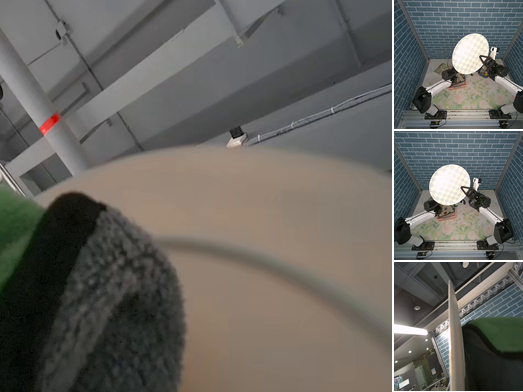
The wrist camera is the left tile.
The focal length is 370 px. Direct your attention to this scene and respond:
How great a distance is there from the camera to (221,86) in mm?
2403

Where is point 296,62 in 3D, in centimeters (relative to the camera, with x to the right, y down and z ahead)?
(50.0, -66.7, 221.7)

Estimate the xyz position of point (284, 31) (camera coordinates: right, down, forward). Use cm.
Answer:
(42.4, -80.1, 215.2)

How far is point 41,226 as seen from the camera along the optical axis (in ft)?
0.199

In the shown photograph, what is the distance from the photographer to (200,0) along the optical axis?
216.6 cm

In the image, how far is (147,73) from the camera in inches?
78.40

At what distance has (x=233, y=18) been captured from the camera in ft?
5.684

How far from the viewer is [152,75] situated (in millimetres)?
1988

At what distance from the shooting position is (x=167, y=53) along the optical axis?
6.233ft

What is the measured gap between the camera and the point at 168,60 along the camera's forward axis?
1920mm

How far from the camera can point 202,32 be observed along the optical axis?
1.797 m
